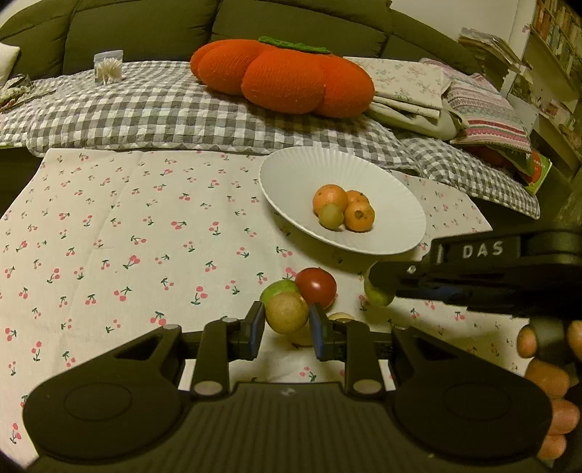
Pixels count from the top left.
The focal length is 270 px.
Which lies at the greater depth: the point at (502,183) or the point at (102,221)? Tell me briefly.
Answer: Farther: the point at (502,183)
For the log: distance between the point at (260,75) and the point at (59,184)? Tell me briefly.
Answer: ~32.9 centimeters
I want to know how far the point at (191,67) is from the camera. Answer in a sentence.
Answer: It's about 40.8 centimeters away.
